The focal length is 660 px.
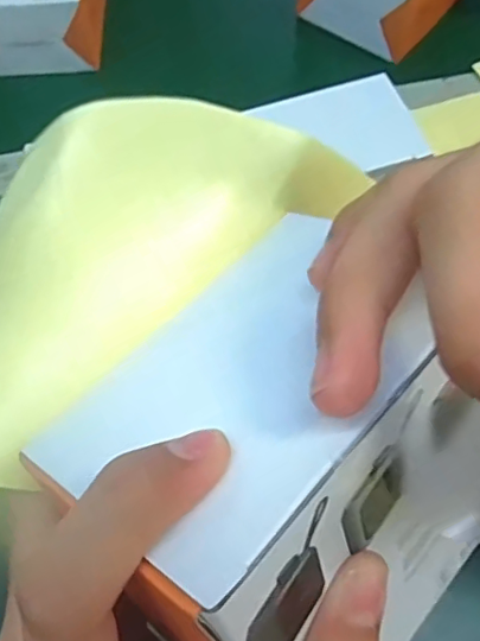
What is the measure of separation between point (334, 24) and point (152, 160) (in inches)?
17.26

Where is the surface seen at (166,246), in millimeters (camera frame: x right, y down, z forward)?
(-19, -18, 167)

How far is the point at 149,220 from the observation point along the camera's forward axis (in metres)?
0.170

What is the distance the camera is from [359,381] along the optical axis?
0.122 m

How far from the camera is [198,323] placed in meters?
0.157

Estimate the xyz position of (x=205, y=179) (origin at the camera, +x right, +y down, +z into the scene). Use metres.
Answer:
(-0.009, -0.036, 0.178)

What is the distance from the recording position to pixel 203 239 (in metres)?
0.170

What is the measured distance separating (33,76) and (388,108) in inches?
13.02

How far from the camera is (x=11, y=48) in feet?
1.754

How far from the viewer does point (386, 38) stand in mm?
535

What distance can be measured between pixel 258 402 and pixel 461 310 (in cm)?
4.6

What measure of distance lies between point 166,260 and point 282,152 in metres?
0.046

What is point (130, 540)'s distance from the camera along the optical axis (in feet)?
0.378

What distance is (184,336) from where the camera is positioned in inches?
6.09

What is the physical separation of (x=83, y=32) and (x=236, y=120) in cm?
39.7

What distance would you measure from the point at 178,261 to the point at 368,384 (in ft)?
0.211

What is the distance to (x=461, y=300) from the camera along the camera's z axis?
0.114m

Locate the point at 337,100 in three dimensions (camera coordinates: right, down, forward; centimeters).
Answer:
(5.3, -12.0, 38.1)
